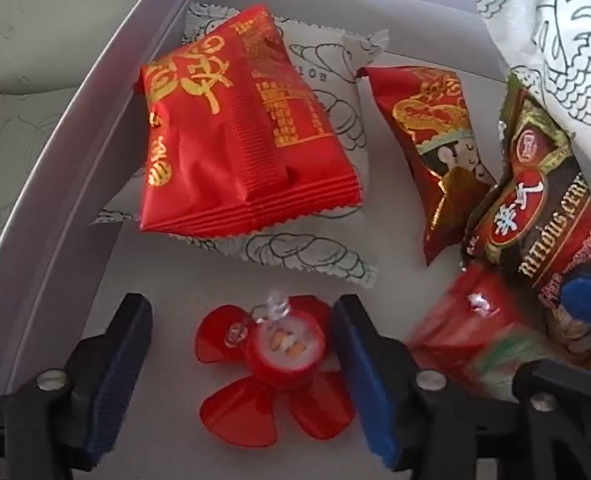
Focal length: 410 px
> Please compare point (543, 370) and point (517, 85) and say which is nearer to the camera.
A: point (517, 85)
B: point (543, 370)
B
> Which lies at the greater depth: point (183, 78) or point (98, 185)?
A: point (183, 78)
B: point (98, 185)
B
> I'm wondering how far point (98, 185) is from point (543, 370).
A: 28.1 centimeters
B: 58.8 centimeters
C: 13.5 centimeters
C
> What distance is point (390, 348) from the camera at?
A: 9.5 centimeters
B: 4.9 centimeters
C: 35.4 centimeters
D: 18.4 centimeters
A
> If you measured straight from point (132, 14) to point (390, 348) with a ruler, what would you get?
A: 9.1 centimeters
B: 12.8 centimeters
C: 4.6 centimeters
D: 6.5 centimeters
B
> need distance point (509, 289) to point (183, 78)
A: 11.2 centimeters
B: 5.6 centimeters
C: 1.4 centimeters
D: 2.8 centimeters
A
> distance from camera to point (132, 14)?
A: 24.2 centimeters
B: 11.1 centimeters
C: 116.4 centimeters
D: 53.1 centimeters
B
